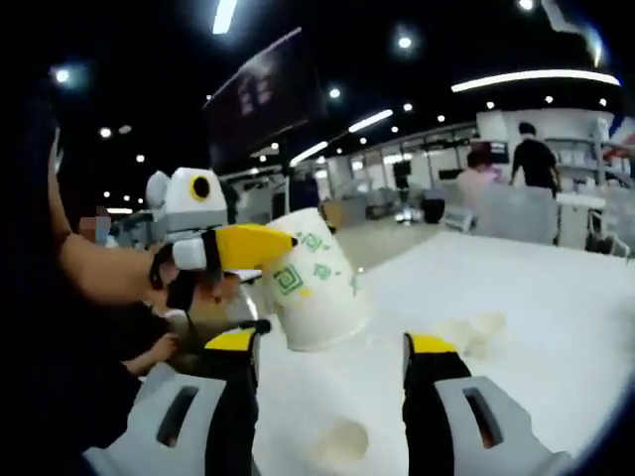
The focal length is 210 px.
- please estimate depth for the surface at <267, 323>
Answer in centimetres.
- I'd say 55 cm.
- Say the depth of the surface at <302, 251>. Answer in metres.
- Around 0.12 m.
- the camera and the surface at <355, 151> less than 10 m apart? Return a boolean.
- True
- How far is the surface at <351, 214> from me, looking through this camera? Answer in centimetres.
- 554 cm from the camera.
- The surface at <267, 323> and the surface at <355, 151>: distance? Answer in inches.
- 237 in
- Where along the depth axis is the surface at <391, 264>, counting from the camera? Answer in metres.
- 0.84 m.
